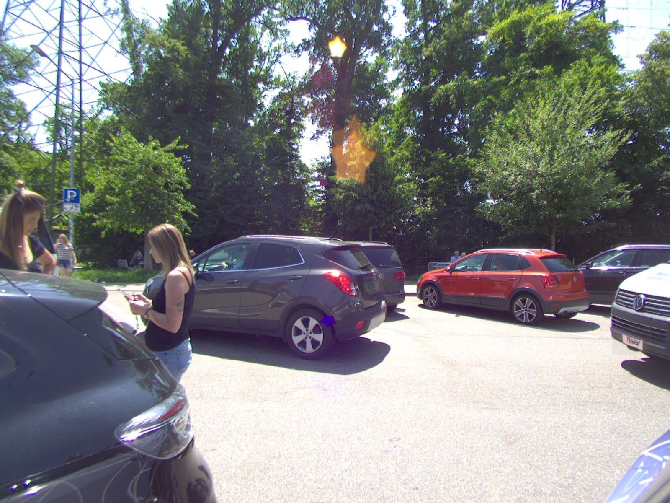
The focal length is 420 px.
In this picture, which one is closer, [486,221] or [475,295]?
[475,295]

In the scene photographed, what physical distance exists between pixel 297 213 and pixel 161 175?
10.4 metres

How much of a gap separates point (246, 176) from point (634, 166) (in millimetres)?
21948

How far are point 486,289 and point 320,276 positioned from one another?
504 centimetres

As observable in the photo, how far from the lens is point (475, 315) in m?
9.22

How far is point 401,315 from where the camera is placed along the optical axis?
915 centimetres

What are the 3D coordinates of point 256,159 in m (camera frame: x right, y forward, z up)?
(-5.31, 27.99, 6.00)

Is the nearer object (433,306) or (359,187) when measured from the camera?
(433,306)

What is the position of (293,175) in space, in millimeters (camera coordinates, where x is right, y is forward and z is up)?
(-2601, 26022, 4612)

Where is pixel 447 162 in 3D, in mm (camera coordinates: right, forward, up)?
(6788, 25225, 5145)

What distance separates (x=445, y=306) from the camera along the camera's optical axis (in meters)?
10.7

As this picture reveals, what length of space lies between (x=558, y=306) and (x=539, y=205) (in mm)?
11607

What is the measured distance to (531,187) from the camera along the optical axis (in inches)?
745

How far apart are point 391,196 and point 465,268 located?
842cm

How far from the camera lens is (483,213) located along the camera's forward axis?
20.1 m

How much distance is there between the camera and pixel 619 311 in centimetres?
545

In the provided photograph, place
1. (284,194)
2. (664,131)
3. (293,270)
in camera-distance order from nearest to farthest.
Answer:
(293,270) < (664,131) < (284,194)

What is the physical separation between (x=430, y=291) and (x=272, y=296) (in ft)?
18.5

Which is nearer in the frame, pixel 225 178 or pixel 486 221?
pixel 486 221

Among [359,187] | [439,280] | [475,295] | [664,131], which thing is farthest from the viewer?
[664,131]

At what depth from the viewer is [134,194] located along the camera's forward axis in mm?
17636

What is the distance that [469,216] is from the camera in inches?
948

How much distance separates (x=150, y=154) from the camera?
17392 mm
